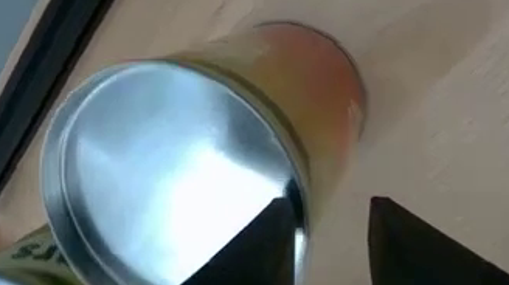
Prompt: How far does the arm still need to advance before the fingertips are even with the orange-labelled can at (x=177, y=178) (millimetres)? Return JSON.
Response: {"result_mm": 13}

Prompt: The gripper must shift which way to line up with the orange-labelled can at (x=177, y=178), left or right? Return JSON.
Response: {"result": "left"}

